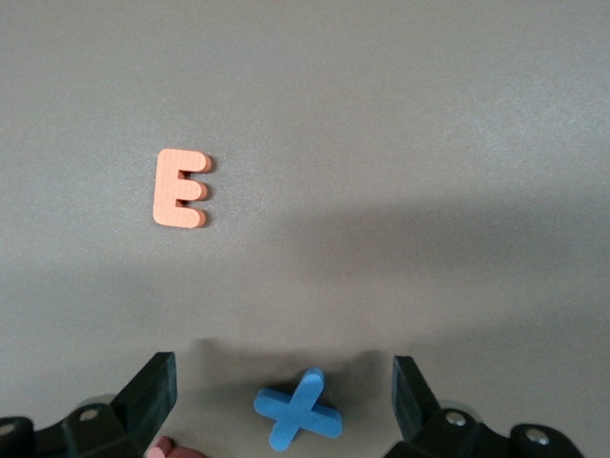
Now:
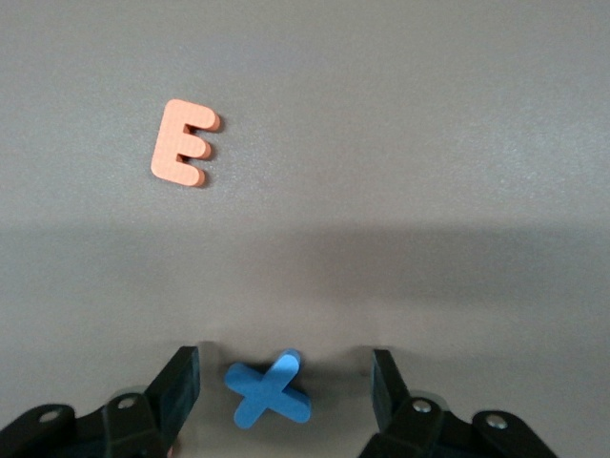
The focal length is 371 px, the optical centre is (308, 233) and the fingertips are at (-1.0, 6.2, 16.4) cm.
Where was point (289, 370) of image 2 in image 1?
[314, 389]
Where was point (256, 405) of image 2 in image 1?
[289, 427]
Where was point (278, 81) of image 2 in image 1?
[260, 115]
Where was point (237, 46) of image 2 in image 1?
[216, 88]
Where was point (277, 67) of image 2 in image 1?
[257, 101]
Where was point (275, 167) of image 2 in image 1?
[270, 196]
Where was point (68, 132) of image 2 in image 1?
[71, 195]
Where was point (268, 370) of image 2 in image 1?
[294, 392]
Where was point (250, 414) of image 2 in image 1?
[284, 436]
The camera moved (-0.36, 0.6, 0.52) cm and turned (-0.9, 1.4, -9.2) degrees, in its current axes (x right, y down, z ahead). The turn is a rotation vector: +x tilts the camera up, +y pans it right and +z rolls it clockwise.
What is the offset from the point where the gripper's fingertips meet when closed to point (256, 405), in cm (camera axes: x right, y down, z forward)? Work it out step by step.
Same point in image 1: (289, 427)
Lens distortion: small
With the camera's turn undone = (289, 427) rotated by (0.9, -1.4, 9.2) degrees = (250, 414)
Shift in y = 414 − 405 = 9 px, too small to triangulate
Estimated depth ≈ 15.0 cm
Right of the camera = (x − centre x) × depth / focal length = (256 − 308) × 15.0 / 371 = -2.1 cm
Down from the camera = (y − centre y) × depth / focal length = (405 − 233) × 15.0 / 371 = 7.0 cm
From the fingertips = (right, down, depth) − fingertips = (-2.1, 7.0, 15.0) − (-1.0, 6.2, 16.4) = (-1.1, 0.8, -1.4) cm
Between the fingers? yes
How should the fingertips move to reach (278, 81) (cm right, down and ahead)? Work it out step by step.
Same point in image 1: (260, 115)
Lens distortion: small
With the camera's turn undone = (260, 115) rotated by (0.9, -1.4, 9.2) degrees = (271, 101)
Shift in y = 101 − 81 = 20 px
Pixels from centre = 101 − 233 = -132 px
Depth = (focal length × move down − pixels from centre × move ahead) / shift = (371 × 0.6 − (-132) × 0.52) / 20 = (222.6 − (-68.64)) / 20 = 291.24 / 20 = 14.6 cm
Right of the camera = (x − centre x) × depth / focal length = (278 − 308) × 14.6 / 371 = -1.2 cm
Down from the camera = (y − centre y) × depth / focal length = (81 − 233) × 14.6 / 371 = -6.0 cm
From the fingertips = (right, down, depth) − fingertips = (-1.2, -6.0, 14.6) − (-1.0, 6.2, 16.4) = (-0.2, -12.2, -1.8) cm
Between the fingers? no
